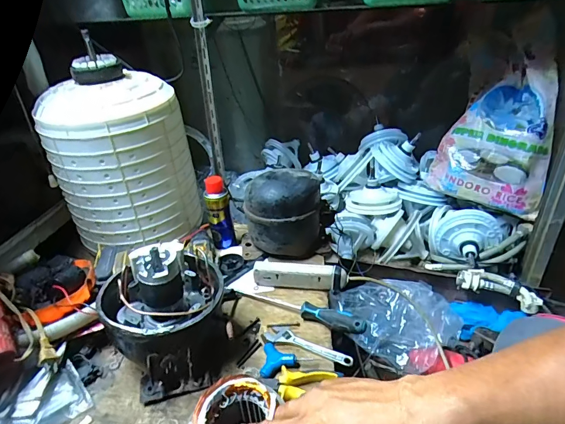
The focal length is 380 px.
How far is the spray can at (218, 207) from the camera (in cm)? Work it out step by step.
Opposite edges: (211, 175), (226, 249)
Real span parallel to the image plane ≈ 16.1 cm
Span in pixels = √((226 - 211)² + (249 - 175)²) = 76 px
Distance from the camera = focal length × real span / span in pixels = 380 × 16.1 / 76 = 80.5 cm
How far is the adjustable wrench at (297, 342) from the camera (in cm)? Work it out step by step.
Opposite edges: (263, 331), (353, 359)
Real span parallel to the image plane ≈ 15.1 cm
Span in pixels = √((353 - 263)² + (359 - 331)²) = 94 px
Distance from the camera = focal length × real span / span in pixels = 380 × 15.1 / 94 = 61.0 cm
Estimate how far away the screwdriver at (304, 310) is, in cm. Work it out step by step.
Opposite edges: (228, 288), (367, 327)
Real span parallel to the image plane ≈ 25.5 cm
Span in pixels = √((367 - 228)² + (327 - 288)²) = 144 px
Distance from the camera = focal length × real span / span in pixels = 380 × 25.5 / 144 = 67.3 cm
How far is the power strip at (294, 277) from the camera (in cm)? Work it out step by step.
Opposite edges: (253, 272), (348, 279)
Real span parallel to the image plane ≈ 17.9 cm
Span in pixels = √((348 - 253)² + (279 - 272)²) = 95 px
Distance from the camera = focal length × real span / span in pixels = 380 × 17.9 / 95 = 71.6 cm
